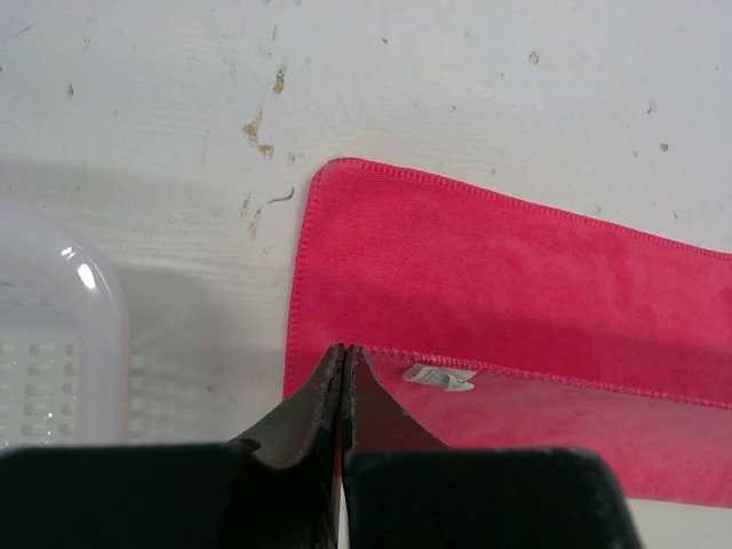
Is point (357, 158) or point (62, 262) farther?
point (357, 158)

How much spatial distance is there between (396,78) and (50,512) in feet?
0.895

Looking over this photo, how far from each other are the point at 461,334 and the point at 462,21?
0.637 feet

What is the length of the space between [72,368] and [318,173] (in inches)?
6.24

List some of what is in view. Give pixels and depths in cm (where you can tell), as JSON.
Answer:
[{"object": "white label", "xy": [440, 375]}, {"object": "towel", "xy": [492, 275], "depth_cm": 26.4}]

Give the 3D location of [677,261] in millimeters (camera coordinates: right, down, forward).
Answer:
(200, -11, 290)

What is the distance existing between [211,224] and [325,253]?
0.063 m

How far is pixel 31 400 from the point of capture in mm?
213

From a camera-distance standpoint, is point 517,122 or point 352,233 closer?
point 352,233

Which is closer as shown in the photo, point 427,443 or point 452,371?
point 427,443

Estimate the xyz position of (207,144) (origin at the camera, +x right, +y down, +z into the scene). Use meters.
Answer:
(-0.090, -0.072, 0.241)

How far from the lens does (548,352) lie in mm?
262

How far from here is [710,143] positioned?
0.306m

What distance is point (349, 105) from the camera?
0.258 m

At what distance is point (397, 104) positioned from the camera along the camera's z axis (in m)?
0.263

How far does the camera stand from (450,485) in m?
0.032

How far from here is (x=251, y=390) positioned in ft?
0.768

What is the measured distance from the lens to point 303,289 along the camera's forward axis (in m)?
0.242
